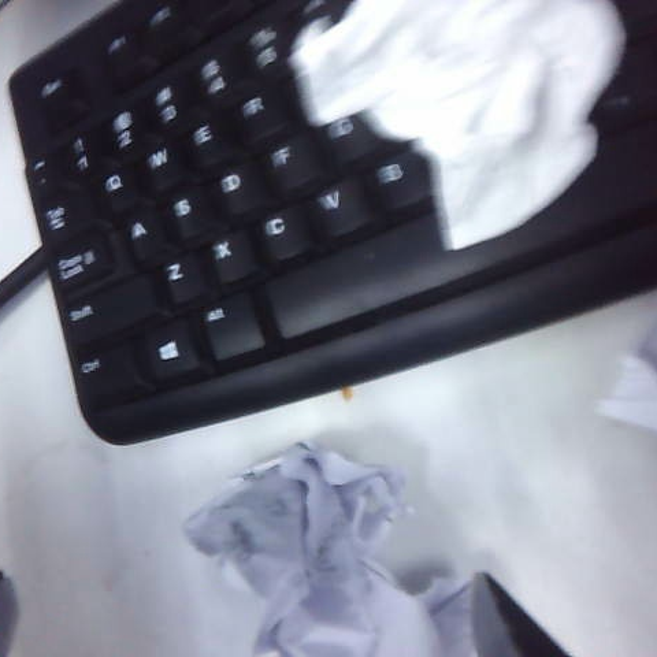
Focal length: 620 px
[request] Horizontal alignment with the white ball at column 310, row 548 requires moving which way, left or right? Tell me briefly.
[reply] For the white ball at column 310, row 548, it's right.
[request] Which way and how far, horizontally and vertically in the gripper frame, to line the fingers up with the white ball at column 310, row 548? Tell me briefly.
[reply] The gripper should go 1.2 cm right and 5.8 cm down.
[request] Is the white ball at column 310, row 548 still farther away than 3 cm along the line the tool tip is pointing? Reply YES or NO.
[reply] YES.
